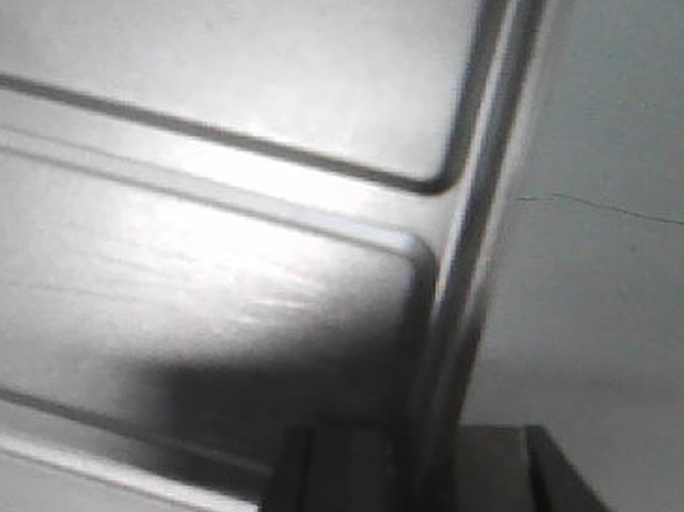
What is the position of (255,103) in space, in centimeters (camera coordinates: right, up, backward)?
(-1.1, 2.0, -12.0)

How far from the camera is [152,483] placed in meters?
0.14

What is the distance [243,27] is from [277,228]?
0.03 metres

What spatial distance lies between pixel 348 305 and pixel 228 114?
0.097 ft

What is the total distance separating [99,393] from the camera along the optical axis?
13.8 centimetres

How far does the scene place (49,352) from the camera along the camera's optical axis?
5.45 inches

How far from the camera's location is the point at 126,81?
0.414ft

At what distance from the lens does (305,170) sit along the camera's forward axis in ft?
0.40

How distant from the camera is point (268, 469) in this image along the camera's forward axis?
0.443 feet

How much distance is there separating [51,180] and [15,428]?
0.04 metres

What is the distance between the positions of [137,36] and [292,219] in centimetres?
3.2

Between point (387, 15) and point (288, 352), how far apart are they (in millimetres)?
47

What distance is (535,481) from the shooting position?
0.334 feet

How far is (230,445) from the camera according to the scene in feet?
0.44

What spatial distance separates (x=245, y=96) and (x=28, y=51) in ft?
0.10

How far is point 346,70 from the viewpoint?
117 mm

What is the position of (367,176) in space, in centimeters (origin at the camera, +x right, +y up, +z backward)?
(0.3, 1.0, -11.9)

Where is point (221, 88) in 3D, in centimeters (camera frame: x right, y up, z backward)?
(-1.6, 2.2, -12.4)
